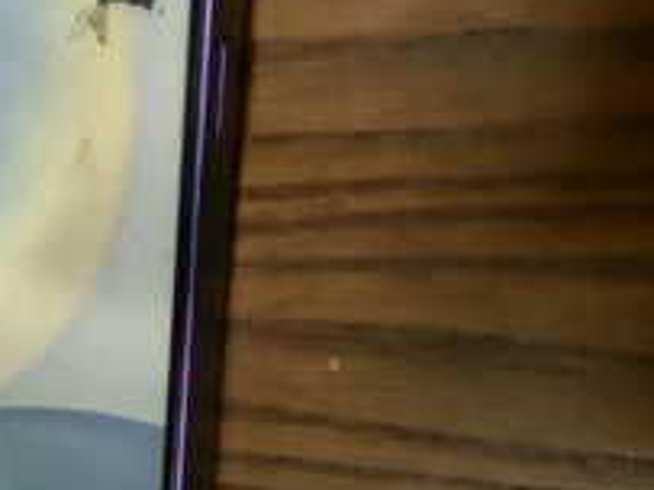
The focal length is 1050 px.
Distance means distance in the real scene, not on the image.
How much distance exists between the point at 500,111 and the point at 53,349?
5.6cm

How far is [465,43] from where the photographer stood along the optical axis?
100mm

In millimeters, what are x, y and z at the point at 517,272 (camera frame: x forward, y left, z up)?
(104, -18, -2)

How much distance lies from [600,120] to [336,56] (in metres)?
0.026

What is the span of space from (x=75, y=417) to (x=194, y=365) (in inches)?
0.63

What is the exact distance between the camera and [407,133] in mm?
104

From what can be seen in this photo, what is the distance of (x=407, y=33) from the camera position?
101 millimetres

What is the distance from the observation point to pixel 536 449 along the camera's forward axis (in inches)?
4.28

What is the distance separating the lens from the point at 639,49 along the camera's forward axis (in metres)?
0.094

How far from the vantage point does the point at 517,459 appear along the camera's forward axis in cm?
11.0

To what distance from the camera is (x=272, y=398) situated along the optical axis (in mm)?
118

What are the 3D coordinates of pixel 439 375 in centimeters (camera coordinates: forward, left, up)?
(11.0, -1.1, -1.3)

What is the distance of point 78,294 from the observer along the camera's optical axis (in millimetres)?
114

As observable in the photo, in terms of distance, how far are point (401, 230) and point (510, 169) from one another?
13mm

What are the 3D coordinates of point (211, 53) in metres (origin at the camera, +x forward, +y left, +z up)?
(0.102, 0.012, 0.019)

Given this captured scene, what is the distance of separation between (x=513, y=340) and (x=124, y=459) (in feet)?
0.146

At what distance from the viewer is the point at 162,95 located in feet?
0.339
